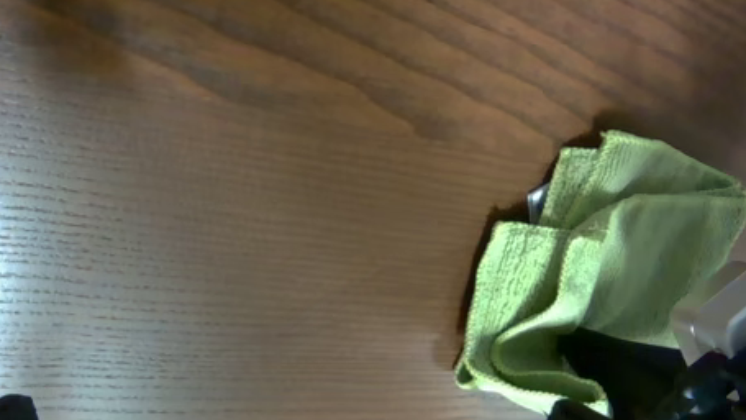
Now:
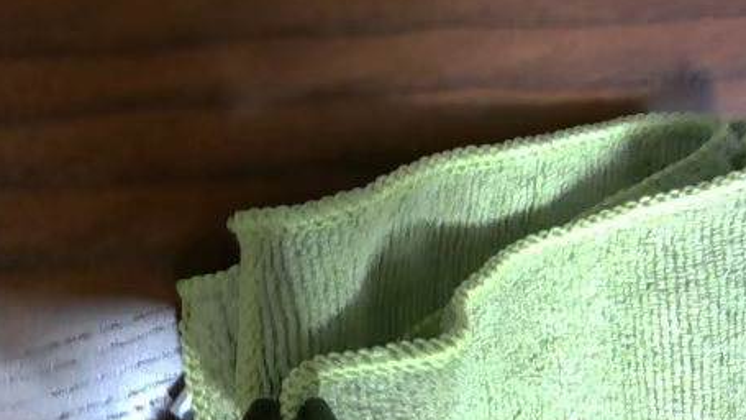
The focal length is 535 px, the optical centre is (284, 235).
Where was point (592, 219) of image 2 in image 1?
[687, 197]
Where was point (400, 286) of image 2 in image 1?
[625, 192]
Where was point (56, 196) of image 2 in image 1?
[547, 104]
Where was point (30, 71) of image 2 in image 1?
[569, 57]
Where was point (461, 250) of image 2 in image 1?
[643, 189]
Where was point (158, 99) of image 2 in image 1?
[590, 85]
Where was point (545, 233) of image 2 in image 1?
[671, 195]
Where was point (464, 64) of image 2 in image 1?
[665, 120]
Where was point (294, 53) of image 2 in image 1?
[628, 90]
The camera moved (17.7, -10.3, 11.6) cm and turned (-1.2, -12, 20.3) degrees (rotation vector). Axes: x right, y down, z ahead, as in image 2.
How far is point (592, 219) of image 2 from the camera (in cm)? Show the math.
Match in image 1: (687, 197)
Lens distortion: small
Corrected for the turn = (687, 197) rotated by (1.2, 12, -20.3) degrees = (847, -13)
Shift in x = 847 − 592 = 255 px
Pixels from centre = 847 − 284 = 563 px
Depth = (focal length × move right − pixels from centre × move ahead) / shift = (535 × 17.7 − 563 × 11.6) / 255 = (9469.5 − 6530.8) / 255 = 2938.7 / 255 = 11.5 cm
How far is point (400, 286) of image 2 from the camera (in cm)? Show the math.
Match in image 1: (625, 192)
Lens distortion: small
Corrected for the turn = (625, 192) rotated by (1.2, 12, -20.3) degrees = (761, 14)
Shift in x = 761 − 400 = 361 px
Pixels from centre = 761 − 284 = 477 px
Depth = (focal length × move right − pixels from centre × move ahead) / shift = (535 × 17.7 − 477 × 11.6) / 361 = (9469.5 − 5533.2) / 361 = 3936.3 / 361 = 10.9 cm
